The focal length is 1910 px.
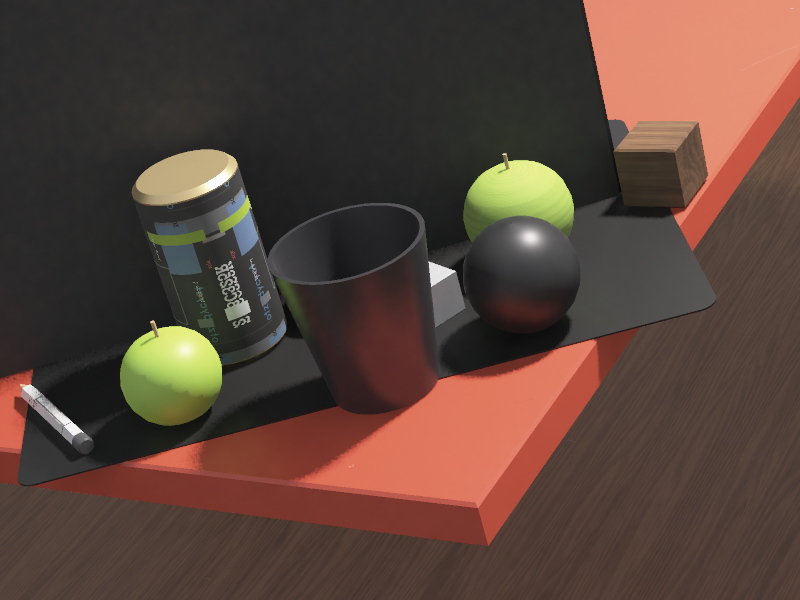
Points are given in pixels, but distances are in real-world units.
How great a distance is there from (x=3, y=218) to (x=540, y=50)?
0.35 metres

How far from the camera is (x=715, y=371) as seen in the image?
101.92 inches

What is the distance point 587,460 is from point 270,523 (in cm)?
42.7

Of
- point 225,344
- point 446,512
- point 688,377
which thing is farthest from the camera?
point 688,377

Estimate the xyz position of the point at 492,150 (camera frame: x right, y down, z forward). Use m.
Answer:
(0.059, -0.096, 1.225)

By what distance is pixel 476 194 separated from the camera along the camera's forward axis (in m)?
1.18

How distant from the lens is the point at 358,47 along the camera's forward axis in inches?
46.42

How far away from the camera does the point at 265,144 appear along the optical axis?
47.16 inches

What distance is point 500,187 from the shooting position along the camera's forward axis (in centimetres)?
116.8

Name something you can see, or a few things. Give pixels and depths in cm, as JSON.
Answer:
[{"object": "ball", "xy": [521, 274], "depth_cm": 108.5}, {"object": "can", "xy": [210, 253], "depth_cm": 113.8}]

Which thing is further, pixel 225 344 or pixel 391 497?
pixel 225 344

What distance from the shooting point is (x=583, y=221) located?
123.4cm

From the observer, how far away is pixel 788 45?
1398 millimetres

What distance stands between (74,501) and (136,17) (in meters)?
1.64

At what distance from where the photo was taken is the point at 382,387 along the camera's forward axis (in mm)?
1079

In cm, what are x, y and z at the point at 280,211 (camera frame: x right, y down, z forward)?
(-7.6, -5.7, 122.0)

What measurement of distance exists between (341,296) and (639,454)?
1478 millimetres
